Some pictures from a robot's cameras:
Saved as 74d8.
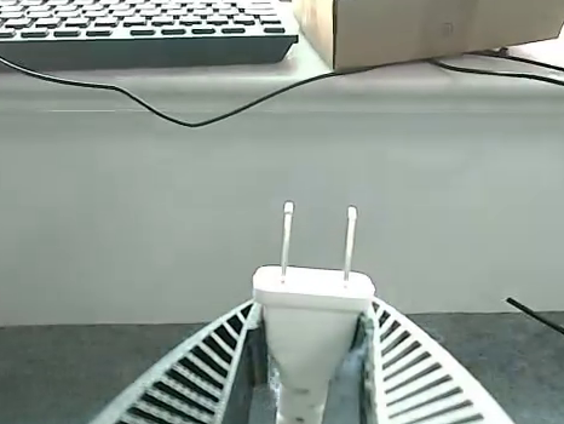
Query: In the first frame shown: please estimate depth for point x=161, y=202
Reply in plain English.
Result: Point x=161, y=202 sits 0.465 m from the camera.
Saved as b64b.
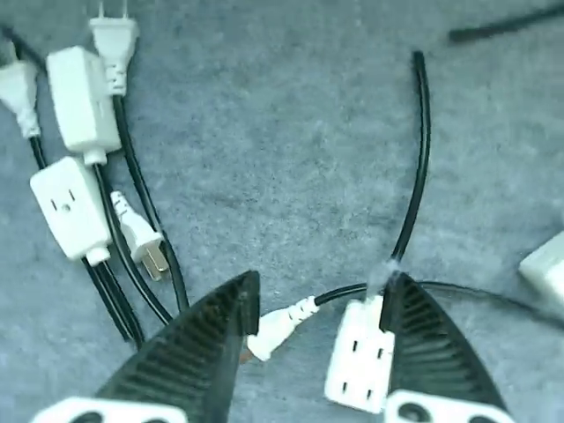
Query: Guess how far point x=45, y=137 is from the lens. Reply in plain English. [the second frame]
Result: Point x=45, y=137 appears at a camera distance of 0.241 m.
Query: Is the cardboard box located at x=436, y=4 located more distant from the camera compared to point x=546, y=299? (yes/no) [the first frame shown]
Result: No.
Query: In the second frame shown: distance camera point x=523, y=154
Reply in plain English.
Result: The camera sees point x=523, y=154 at a depth of 0.193 m.
